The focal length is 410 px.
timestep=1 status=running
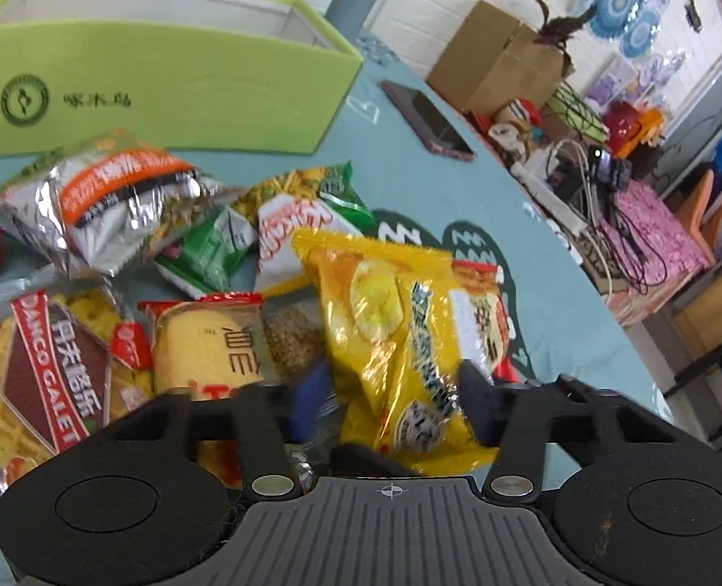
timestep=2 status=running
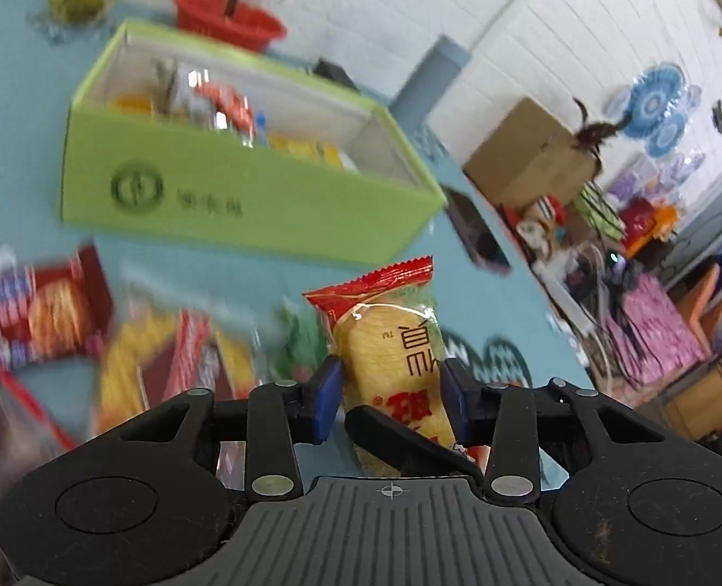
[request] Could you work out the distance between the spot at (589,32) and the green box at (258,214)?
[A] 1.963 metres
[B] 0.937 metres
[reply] [B] 0.937 metres
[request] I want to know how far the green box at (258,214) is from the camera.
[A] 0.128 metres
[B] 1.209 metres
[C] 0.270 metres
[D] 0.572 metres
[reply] [C] 0.270 metres
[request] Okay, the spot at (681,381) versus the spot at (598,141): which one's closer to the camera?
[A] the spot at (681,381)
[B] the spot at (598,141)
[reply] [B] the spot at (598,141)
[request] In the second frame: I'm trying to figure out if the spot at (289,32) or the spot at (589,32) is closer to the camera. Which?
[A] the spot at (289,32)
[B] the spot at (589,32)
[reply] [A] the spot at (289,32)
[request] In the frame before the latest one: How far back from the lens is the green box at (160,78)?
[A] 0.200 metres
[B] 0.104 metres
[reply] [A] 0.200 metres
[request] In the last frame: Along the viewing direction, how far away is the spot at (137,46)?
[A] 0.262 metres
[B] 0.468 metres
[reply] [A] 0.262 metres
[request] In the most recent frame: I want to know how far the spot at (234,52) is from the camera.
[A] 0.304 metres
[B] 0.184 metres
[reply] [A] 0.304 metres
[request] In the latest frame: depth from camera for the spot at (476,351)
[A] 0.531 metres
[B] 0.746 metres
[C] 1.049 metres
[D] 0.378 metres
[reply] [D] 0.378 metres
